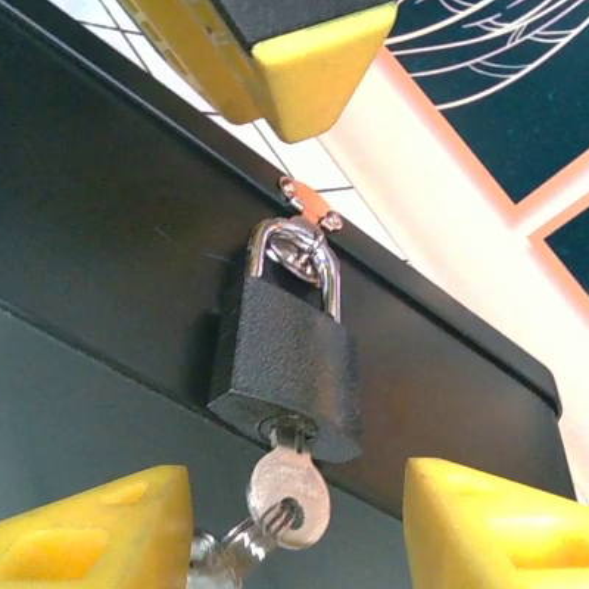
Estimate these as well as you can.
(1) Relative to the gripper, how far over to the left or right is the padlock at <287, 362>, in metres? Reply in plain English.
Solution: 0.001 metres left, more or less.
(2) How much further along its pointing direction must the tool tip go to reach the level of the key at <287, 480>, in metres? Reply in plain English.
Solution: Estimated 0.009 metres.
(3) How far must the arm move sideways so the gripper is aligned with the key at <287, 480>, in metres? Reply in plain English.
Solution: 0.001 metres left, approximately.
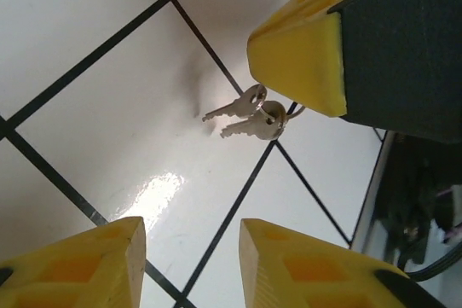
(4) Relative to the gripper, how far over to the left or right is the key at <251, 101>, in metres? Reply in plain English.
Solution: 0.025 metres right, more or less.
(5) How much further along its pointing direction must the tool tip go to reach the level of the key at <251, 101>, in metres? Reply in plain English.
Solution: Estimated 0.060 metres.
